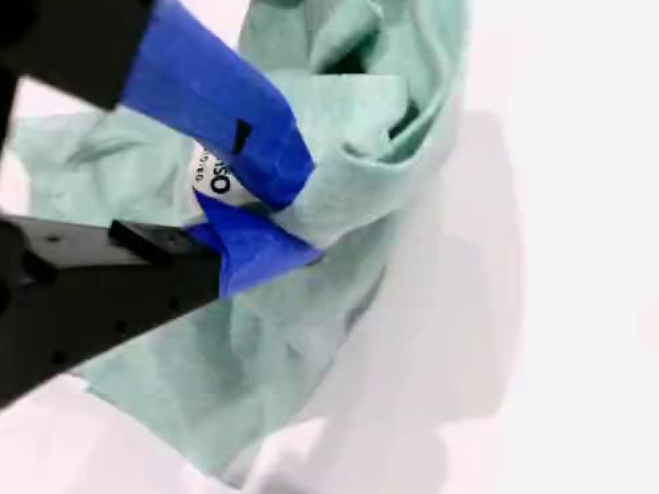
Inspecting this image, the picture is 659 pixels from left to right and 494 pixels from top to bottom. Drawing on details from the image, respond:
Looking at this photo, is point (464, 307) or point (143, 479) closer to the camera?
point (464, 307)

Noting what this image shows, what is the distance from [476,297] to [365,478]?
0.064 metres

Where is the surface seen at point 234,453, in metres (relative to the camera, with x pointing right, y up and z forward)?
(-0.029, -0.071, 0.182)

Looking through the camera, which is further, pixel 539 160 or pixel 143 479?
pixel 143 479

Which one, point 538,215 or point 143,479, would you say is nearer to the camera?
point 538,215

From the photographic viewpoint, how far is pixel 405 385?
0.158m

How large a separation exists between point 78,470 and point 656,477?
0.660 ft

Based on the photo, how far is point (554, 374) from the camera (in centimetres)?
13.5

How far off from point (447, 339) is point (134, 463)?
0.429 feet

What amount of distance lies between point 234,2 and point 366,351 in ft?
0.496

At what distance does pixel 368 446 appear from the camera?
161 mm

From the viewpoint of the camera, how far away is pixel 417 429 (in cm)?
15.4

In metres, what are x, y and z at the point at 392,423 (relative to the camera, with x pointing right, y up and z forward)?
(0.018, -0.054, 0.158)

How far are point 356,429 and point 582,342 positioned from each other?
0.069m

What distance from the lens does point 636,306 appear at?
0.127 m

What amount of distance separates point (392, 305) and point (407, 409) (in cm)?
3.2

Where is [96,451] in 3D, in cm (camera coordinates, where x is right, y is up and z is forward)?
(-8.6, -8.5, 22.4)

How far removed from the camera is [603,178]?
0.136 meters

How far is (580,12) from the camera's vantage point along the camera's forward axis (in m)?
0.146

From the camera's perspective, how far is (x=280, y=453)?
17.8 cm

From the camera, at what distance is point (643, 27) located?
0.448ft
